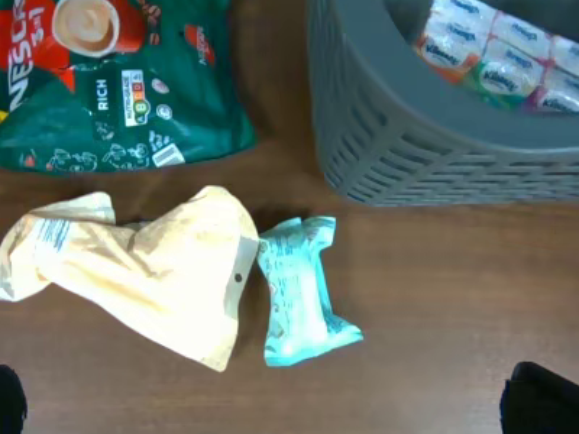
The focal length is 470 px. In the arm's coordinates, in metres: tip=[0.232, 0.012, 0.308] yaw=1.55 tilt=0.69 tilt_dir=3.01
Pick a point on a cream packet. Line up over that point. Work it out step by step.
Cream packet: at (155, 274)
Spot straight below the gripper: (242, 347)
Gap right in the picture ≈ -0.072 m
Gap up in the picture ≈ 0.058 m
Picture right, in the arm's axes = (cos(yaw), sin(yaw)) = (cos(1.55), sin(1.55)) = (0.021, 1.000)
Picture up, in the arm's axes = (-sin(yaw), cos(yaw)) = (-1.000, 0.021)
Move = gap right × picture right + gap up × picture up = -0.072 × (0.021, 1.000) + 0.058 × (-1.000, 0.021) = (-0.060, -0.071) m
Target = tip + move = (0.232, 0.012) + (-0.060, -0.071) = (0.172, -0.059) m
Distance to move = √((-0.060)² + (-0.071)²) = 0.093 m
Lined up to begin with (within 0.02 m)? 0.093 ≥ 0.02, so no
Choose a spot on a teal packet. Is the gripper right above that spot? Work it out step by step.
Teal packet: at (300, 295)
Spot straight below the gripper: (242, 347)
Gap right in the picture ≈ 0.044 m
Gap up in the picture ≈ 0.042 m
Picture right, in the arm's axes = (cos(yaw), sin(yaw)) = (cos(1.55), sin(1.55)) = (0.021, 1.000)
Picture up, in the arm's axes = (-sin(yaw), cos(yaw)) = (-1.000, 0.021)
Move = gap right × picture right + gap up × picture up = 0.044 × (0.021, 1.000) + 0.042 × (-1.000, 0.021) = (-0.041, 0.045) m
Target = tip + move = (0.232, 0.012) + (-0.041, 0.045) = (0.191, 0.057) m
Distance to move = √((-0.041)² + 0.045²) = 0.061 m
Lined up (within 0.02 m)? 0.061 ≥ 0.02, so no
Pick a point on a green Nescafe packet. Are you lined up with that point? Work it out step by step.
Green Nescafe packet: at (106, 65)
Spot straight below the gripper: (242, 347)
Gap right in the picture ≈ -0.113 m
Gap up in the picture ≈ 0.214 m
Picture right, in the arm's axes = (cos(yaw), sin(yaw)) = (cos(1.55), sin(1.55)) = (0.021, 1.000)
Picture up, in the arm's axes = (-sin(yaw), cos(yaw)) = (-1.000, 0.021)
Move = gap right × picture right + gap up × picture up = -0.113 × (0.021, 1.000) + 0.214 × (-1.000, 0.021) = (-0.216, -0.109) m
Target = tip + move = (0.232, 0.012) + (-0.216, -0.109) = (0.016, -0.097) m
Distance to move = √((-0.216)² + (-0.109)²) = 0.242 m
Lined up (within 0.02 m)? 0.242 ≥ 0.02, so no
